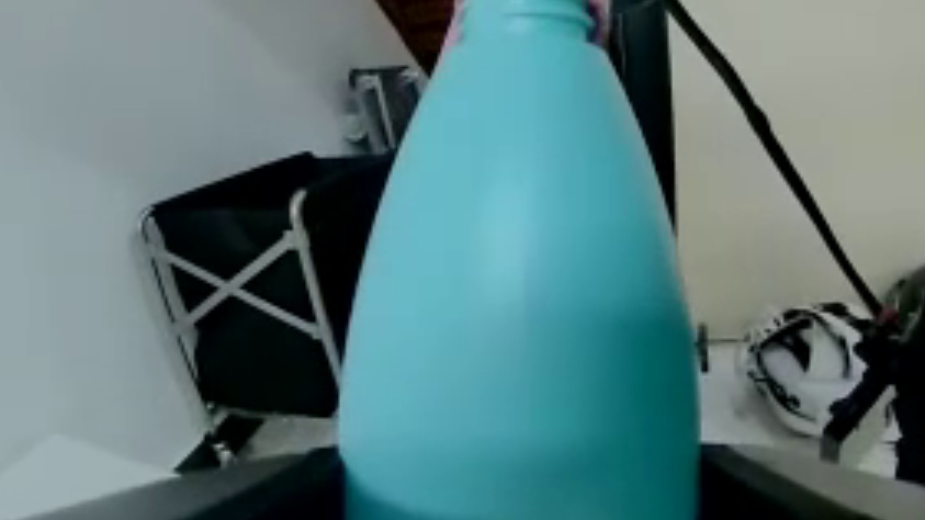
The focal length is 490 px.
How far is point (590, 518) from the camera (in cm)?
6.5
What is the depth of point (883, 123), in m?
1.260
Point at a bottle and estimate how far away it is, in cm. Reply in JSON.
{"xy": [518, 380], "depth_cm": 6.4}
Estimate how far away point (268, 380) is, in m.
1.155
